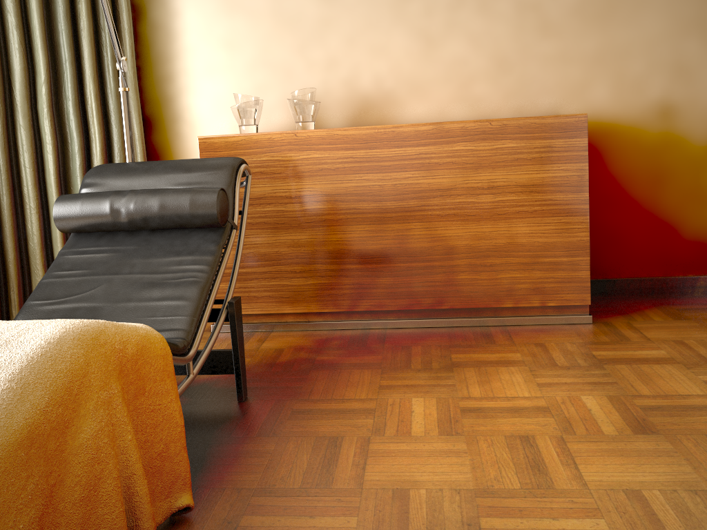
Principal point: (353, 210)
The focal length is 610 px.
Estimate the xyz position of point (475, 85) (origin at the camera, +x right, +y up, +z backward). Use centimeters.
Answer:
(60, 61, -299)

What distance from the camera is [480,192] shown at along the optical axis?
2603mm

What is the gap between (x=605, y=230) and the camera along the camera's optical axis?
9.84ft

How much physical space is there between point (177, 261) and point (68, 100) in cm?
130

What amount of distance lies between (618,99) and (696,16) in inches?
20.0

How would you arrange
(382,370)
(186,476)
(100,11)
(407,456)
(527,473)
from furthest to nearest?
(100,11) > (382,370) > (407,456) > (527,473) > (186,476)

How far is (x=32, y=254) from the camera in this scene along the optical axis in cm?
274

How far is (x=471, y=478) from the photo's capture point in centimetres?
146

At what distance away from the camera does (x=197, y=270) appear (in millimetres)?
1863

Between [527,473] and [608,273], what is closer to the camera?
[527,473]

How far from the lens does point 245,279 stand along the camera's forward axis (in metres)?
2.75

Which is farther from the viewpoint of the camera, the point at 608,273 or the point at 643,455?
the point at 608,273

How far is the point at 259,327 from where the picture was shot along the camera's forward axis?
277cm

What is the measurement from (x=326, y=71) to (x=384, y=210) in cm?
85

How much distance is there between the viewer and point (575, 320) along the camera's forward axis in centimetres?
263

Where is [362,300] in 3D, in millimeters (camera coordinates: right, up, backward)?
(38, -401, -2704)

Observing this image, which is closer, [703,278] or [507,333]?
[507,333]

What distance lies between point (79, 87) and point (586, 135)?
228 cm

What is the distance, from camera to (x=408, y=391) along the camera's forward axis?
2.00m

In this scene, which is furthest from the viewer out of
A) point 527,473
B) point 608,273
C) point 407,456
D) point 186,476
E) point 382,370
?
point 608,273

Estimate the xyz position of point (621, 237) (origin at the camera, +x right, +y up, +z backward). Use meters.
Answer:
(1.31, -0.13, -2.99)

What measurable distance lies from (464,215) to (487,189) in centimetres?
15

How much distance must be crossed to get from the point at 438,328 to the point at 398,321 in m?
0.18
